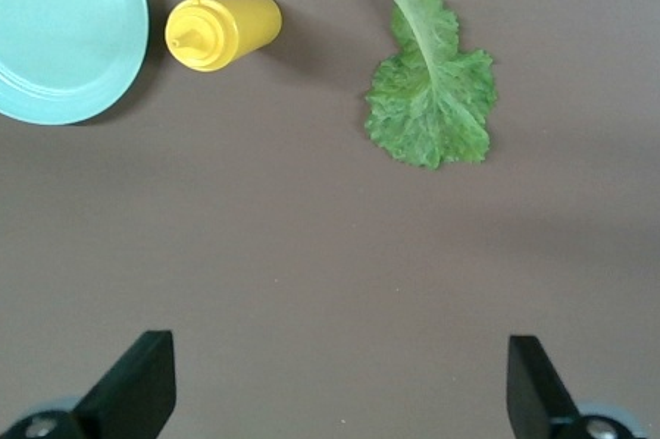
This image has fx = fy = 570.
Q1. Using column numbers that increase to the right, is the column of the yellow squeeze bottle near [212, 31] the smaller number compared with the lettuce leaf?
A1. Yes.

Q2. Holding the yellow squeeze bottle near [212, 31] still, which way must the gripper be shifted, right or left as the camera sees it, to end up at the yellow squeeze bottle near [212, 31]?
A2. Left.

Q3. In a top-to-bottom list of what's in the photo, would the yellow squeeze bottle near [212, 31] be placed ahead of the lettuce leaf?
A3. Yes.

